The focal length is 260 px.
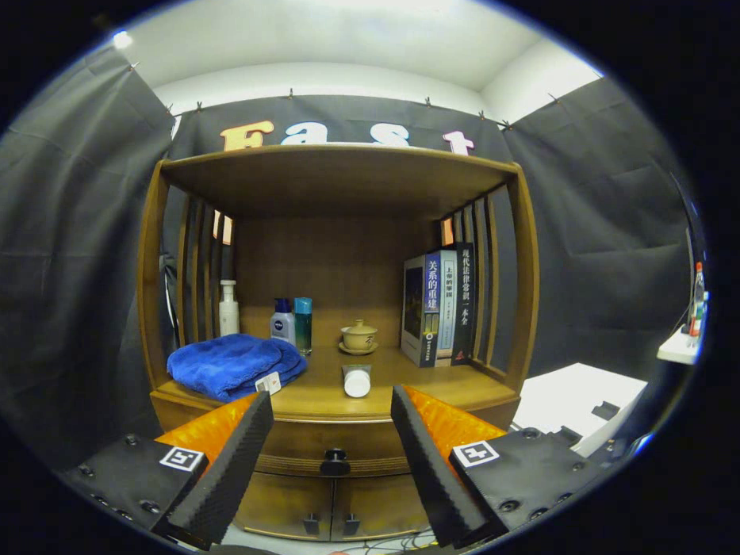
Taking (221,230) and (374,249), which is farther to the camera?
(374,249)

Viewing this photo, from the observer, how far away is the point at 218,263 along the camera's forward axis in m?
0.54

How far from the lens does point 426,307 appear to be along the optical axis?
505 millimetres

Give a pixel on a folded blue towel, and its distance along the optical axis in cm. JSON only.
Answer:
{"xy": [234, 365], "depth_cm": 30.1}

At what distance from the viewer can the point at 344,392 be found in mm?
372

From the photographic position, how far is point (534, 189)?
1205 mm

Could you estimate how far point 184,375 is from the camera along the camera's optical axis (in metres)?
0.28

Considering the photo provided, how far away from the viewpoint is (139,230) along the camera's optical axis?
85.7cm

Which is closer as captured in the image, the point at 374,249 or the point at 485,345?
the point at 485,345

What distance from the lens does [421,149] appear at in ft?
1.09

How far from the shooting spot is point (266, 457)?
272 mm

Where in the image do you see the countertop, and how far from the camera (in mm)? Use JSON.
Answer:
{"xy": [325, 397], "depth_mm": 350}

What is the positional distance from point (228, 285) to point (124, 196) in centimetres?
93.0

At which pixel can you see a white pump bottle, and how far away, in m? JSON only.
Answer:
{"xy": [228, 308], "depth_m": 0.532}

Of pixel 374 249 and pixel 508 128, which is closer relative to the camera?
pixel 374 249

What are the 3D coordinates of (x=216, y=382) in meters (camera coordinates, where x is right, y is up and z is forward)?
(-0.187, -0.151, 0.256)

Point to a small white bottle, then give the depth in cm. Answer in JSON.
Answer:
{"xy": [357, 381], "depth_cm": 35.8}

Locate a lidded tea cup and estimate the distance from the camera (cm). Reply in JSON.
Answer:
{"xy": [359, 337], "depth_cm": 59.0}

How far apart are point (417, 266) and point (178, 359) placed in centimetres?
50.6

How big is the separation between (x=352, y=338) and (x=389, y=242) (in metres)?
0.32

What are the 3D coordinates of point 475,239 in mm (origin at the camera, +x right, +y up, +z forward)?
(230, 94, 526)

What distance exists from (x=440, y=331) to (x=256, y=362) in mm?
354
